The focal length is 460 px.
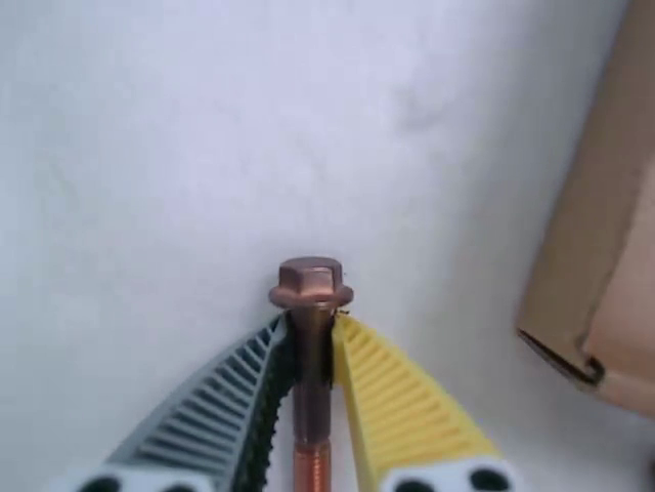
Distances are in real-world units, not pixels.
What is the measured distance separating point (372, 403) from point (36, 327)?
115 millimetres

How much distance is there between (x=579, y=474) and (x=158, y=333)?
13.0cm

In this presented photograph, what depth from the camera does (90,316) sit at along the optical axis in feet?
0.48

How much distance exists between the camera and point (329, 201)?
13.6cm

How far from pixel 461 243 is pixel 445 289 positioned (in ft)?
0.05

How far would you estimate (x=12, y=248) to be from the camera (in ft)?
0.49

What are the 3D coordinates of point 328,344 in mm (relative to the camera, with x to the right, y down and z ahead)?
(0, 27, 125)

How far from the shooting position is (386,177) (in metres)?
0.13

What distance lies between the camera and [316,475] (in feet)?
0.43

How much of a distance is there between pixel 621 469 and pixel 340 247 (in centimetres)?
10.1

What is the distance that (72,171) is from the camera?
0.476 feet

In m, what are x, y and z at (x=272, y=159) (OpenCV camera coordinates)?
(-0.016, -0.026, 0.137)

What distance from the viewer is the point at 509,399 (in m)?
0.13

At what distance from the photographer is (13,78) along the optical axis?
147mm
